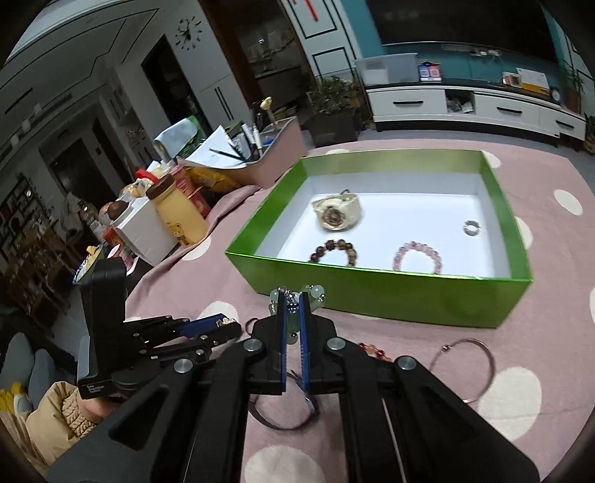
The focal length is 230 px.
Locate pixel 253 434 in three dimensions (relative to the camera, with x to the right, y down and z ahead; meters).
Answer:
(-0.036, 0.174, 0.148)

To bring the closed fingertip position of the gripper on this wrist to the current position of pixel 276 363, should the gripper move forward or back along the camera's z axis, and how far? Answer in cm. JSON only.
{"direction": "back", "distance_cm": 5.9}

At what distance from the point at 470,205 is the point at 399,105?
156.8 cm

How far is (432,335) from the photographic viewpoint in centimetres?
16.3

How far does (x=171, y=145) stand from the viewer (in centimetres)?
52.7

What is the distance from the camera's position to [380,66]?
1211 millimetres

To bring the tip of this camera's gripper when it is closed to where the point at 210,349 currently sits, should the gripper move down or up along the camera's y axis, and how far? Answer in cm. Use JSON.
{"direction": "down", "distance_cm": 6.3}

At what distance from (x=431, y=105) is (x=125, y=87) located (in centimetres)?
401.5

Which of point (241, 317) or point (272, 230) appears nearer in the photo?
point (241, 317)

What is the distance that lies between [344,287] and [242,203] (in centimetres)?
34.5

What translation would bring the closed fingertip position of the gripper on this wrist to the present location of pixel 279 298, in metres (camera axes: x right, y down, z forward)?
(-0.009, -0.006, -0.011)

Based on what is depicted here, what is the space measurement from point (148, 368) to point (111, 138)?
5189 millimetres

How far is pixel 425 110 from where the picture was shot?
1.277 metres

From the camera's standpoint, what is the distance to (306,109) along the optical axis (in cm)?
309.2

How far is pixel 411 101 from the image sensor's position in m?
1.282

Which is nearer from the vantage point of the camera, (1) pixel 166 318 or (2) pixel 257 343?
(2) pixel 257 343

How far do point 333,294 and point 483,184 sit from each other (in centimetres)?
24.2

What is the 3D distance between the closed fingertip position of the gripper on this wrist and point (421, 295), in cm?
9.3

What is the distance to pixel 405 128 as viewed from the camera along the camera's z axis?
1494mm

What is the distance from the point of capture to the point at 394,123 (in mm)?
1511

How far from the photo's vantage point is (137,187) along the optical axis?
0.598m

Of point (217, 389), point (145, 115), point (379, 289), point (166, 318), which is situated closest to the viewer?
point (217, 389)

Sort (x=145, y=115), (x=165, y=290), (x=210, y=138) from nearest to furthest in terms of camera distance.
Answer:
(x=165, y=290)
(x=210, y=138)
(x=145, y=115)

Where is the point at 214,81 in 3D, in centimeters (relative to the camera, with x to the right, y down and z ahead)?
(-98.5, -196.4, 217.7)

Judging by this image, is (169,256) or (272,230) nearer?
(272,230)

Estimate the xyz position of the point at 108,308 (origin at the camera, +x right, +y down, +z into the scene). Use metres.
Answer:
(-0.131, 0.047, 0.116)

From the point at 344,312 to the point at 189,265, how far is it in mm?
285
